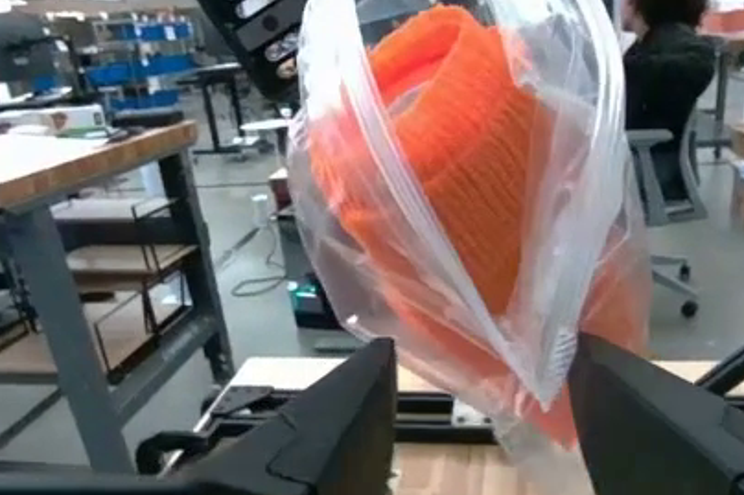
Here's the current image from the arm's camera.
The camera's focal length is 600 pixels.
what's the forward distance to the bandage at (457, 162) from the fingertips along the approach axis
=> Roughly 1.4 centimeters.
